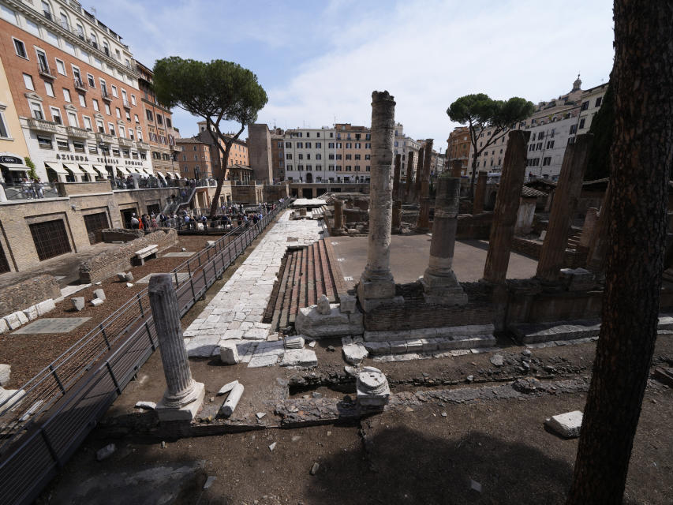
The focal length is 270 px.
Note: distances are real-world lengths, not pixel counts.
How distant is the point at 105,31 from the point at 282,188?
25.1 m

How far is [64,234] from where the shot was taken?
15668 mm

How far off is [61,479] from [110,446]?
0.58 meters

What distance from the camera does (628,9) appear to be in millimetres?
2130

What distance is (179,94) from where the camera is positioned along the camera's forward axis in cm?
2044

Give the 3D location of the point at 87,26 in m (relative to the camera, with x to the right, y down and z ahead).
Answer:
(-22.92, -20.87, 25.38)

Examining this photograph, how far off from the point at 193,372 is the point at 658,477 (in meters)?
8.01

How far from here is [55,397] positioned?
5.52m

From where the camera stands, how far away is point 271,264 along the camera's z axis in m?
12.8

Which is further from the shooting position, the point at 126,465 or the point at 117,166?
the point at 117,166

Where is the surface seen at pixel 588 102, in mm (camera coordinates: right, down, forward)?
(30420, -17983, 31920)

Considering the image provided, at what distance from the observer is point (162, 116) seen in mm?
36809

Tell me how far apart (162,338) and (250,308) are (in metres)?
4.13

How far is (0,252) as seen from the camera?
1257 cm

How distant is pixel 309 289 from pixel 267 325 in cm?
198

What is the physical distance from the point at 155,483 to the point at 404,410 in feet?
13.1

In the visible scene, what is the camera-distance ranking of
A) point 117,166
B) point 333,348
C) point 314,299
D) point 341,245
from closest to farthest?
1. point 333,348
2. point 314,299
3. point 341,245
4. point 117,166

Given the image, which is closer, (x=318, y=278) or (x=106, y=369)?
(x=106, y=369)

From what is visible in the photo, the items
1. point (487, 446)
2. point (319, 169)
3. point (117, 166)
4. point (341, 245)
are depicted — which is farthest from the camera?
point (319, 169)

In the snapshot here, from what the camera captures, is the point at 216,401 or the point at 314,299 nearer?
the point at 216,401

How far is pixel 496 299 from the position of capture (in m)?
7.03

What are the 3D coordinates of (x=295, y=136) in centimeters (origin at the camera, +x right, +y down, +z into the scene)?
(-800, -2300, 5390)

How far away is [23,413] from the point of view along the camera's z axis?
5092 millimetres
